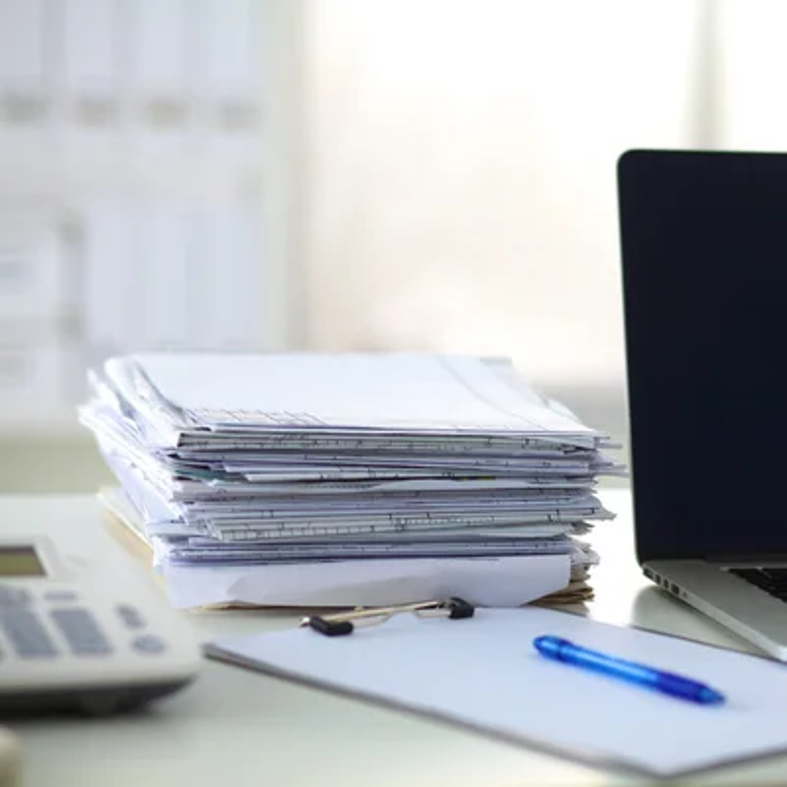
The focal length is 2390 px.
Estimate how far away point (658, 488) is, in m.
1.433
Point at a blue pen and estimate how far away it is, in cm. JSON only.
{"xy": [626, 669], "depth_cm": 113.9}
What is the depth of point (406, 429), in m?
1.338
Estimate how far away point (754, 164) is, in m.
1.496
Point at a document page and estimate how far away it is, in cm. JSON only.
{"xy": [585, 697], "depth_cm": 110.7}
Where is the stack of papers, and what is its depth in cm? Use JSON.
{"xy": [349, 477], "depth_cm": 133.3}
